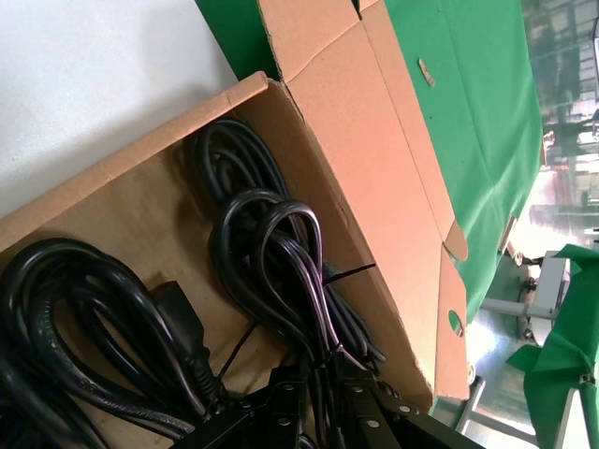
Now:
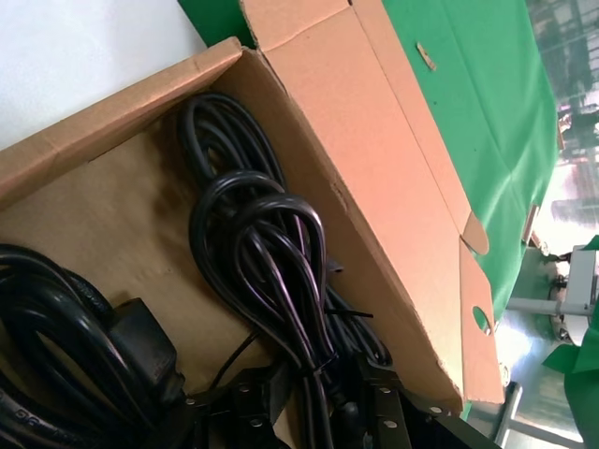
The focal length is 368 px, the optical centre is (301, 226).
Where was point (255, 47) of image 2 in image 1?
[279, 78]
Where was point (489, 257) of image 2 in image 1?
[467, 264]
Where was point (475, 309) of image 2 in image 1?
[451, 312]
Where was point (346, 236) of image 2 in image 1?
[344, 248]
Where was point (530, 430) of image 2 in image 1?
[488, 422]
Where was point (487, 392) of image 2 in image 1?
[454, 389]
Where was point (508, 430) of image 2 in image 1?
[468, 421]
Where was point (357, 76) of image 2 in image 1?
[363, 94]
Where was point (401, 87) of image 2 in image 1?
[400, 102]
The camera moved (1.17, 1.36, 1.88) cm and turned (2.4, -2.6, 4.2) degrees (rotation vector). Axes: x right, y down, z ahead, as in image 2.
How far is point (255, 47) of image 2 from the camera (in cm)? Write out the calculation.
In image 1: (279, 78)
Lens distortion: small
Without the rotation = (279, 78) rotated by (-2.4, 2.6, -4.2) degrees = (286, 97)
Shift in y = 97 - 47 = 50 px
Pixels from centre = 97 - 226 = -129 px
Depth = (focal length × move down - pixels from centre × move ahead) / shift = (368 × 1.36 - (-129) × 1.88) / 50 = (500.48 - (-242.52)) / 50 = 743 / 50 = 14.9 cm
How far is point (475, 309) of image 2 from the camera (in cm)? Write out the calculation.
In image 1: (451, 312)
Lens distortion: small
Without the rotation = (451, 312) rotated by (-2.4, 2.6, -4.2) degrees = (479, 318)
Shift in y = 318 - 309 = 9 px, too small to triangulate
Estimated depth ≈ 30.4 cm
